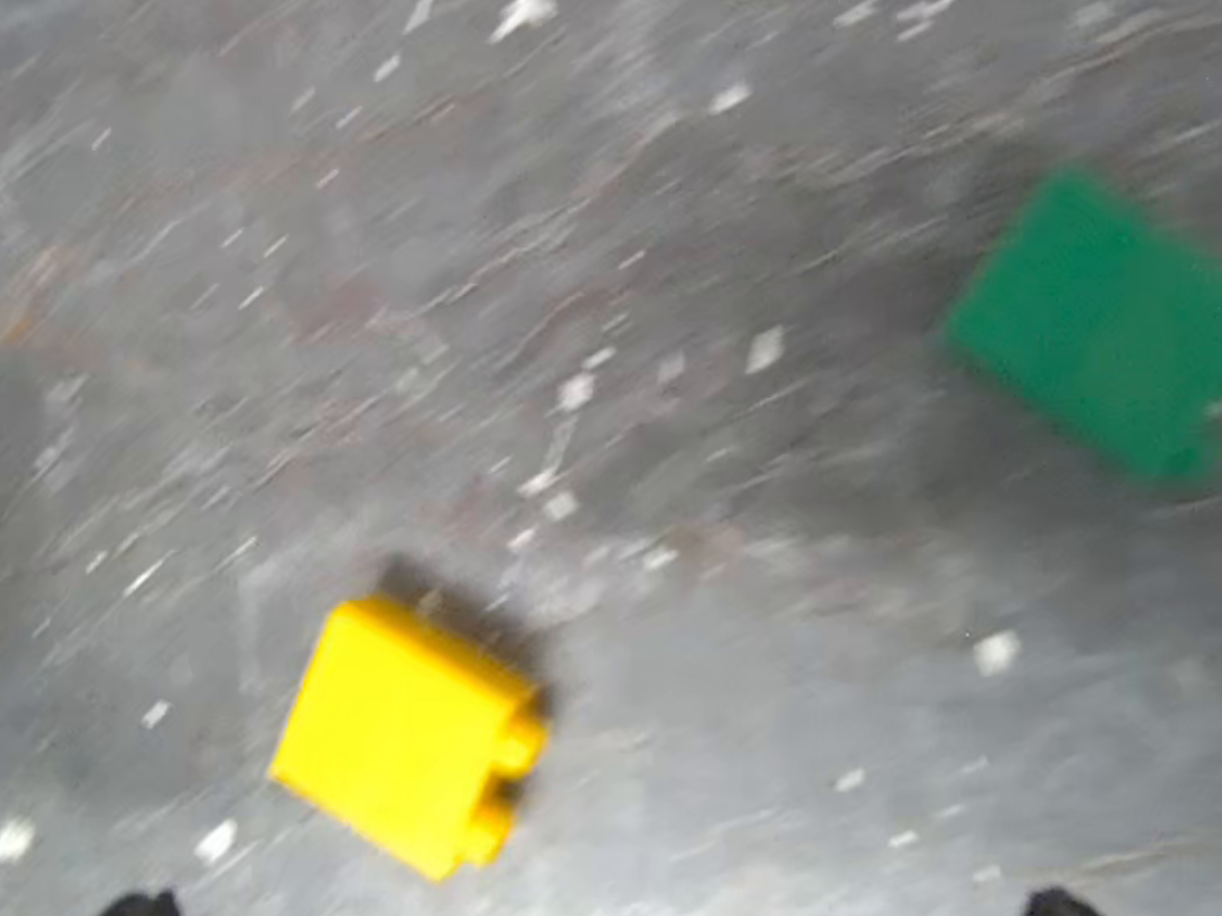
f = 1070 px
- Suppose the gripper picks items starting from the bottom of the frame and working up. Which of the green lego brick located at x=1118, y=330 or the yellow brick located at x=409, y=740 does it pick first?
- the yellow brick
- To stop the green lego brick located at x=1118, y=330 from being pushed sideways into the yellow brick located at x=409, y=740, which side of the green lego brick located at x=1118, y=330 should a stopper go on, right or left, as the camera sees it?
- left
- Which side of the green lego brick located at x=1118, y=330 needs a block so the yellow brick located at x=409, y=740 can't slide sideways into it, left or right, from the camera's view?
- left
